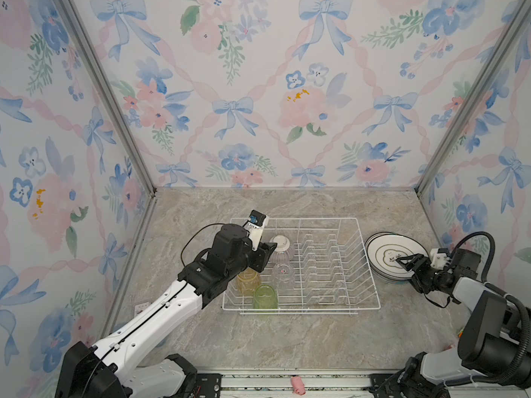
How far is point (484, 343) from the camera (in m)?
0.453
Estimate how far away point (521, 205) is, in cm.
76.8
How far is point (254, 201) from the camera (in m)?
1.192
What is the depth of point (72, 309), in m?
0.770
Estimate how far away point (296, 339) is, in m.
0.843
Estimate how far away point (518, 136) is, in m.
0.782
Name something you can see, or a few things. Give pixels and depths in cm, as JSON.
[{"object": "clear glass cup", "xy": [283, 274], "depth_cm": 85.4}]
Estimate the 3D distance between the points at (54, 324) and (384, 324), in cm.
91.5
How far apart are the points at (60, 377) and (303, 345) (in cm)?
59.9
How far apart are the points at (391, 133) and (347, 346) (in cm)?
76.8
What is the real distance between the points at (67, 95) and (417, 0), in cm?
98.0
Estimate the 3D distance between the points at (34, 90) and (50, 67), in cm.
9.8
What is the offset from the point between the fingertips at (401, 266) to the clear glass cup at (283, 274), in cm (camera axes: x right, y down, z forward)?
-39.2, 1.0, -7.2
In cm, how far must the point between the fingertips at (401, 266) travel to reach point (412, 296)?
10.4
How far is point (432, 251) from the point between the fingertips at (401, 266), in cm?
10.6
